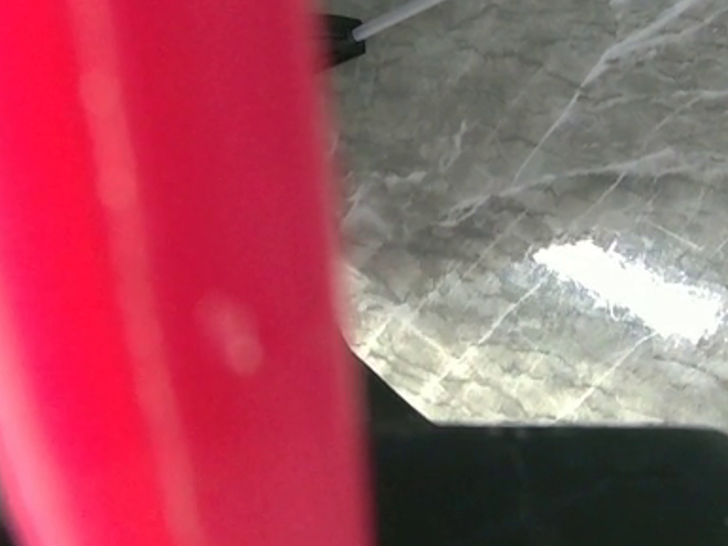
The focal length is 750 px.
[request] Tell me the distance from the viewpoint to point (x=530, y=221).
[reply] The range from the camera to point (x=530, y=221) is 0.240 metres.
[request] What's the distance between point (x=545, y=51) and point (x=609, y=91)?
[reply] Point (x=545, y=51) and point (x=609, y=91) sit about 0.024 metres from each other.
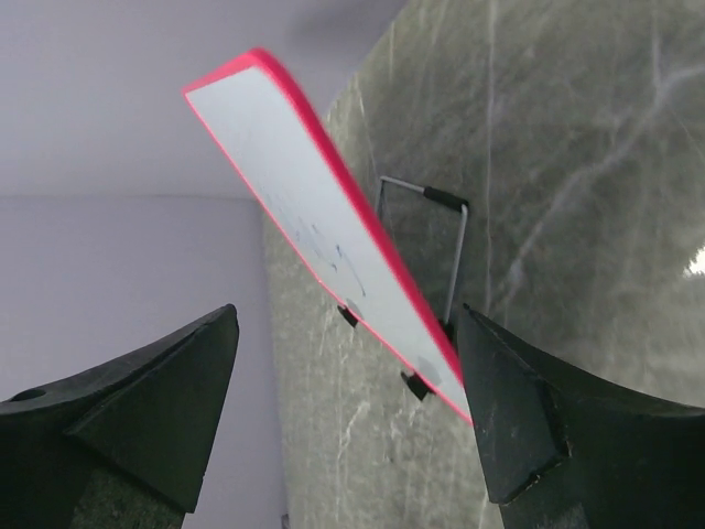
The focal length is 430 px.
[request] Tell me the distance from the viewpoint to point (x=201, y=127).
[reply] The range from the camera to point (x=201, y=127) is 0.624 metres.
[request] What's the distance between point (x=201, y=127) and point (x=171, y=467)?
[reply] Point (x=201, y=127) and point (x=171, y=467) sit about 0.606 metres from each other.
